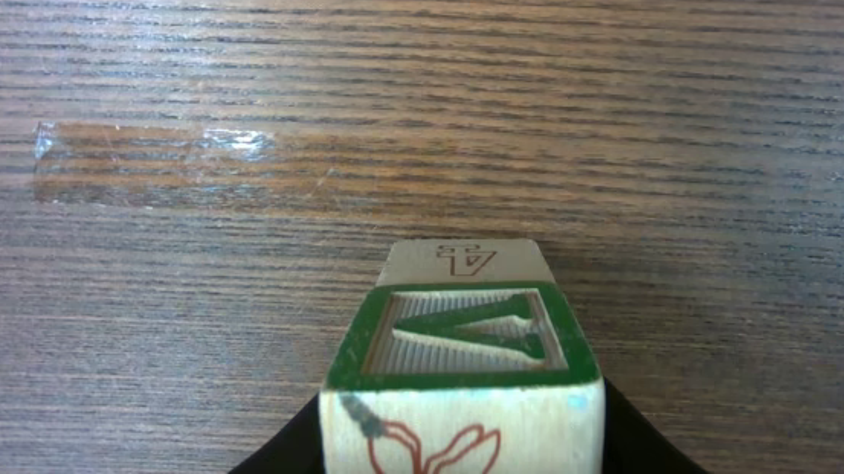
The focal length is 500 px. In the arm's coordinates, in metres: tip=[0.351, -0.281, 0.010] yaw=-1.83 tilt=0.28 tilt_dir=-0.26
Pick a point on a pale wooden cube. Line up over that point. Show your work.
Pale wooden cube: at (464, 392)
Going straight down, the gripper lands at: (467, 331)
Offset right in the image: about 0.000 m
Offset up in the image: about 0.016 m (as if seen from straight overhead; perspective puts the point's pixel below the landing spot)
Image right, in the arm's axes = (cos(yaw), sin(yaw)) = (cos(-1.83), sin(-1.83)) = (-0.256, -0.967)
Image up, in the arm's axes = (-sin(yaw), cos(yaw)) = (0.967, -0.256)
Move = offset right * image right + offset up * image up = 0.000 * (-0.256, -0.967) + 0.016 * (0.967, -0.256) = (0.015, -0.004) m
Goal = tip + move = (0.351, -0.281) + (0.015, -0.004) = (0.366, -0.285) m
Distance to move = sqrt(0.015^2 + (-0.004)^2) = 0.016 m
Lined up to begin with (within 0.02 m)? 0.016 < 0.02, so yes
